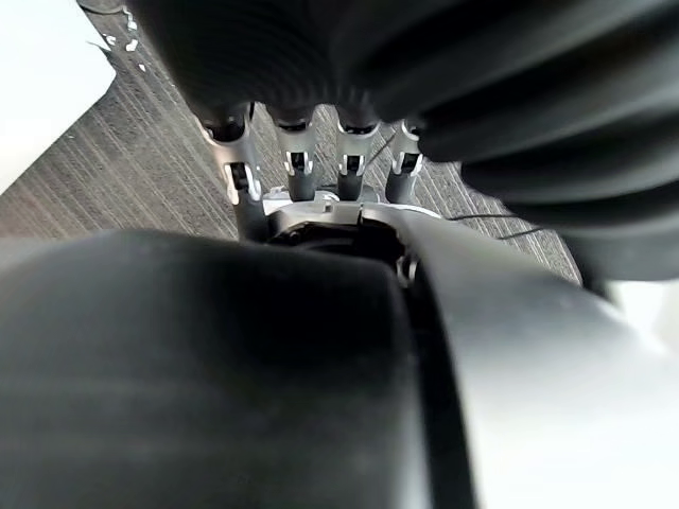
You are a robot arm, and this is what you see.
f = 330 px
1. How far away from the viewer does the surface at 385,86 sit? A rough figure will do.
approximately 6 cm
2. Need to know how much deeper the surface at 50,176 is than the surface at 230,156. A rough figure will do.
approximately 64 cm
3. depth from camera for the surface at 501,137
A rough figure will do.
approximately 6 cm
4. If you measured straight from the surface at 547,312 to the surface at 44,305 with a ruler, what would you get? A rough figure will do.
approximately 9 cm
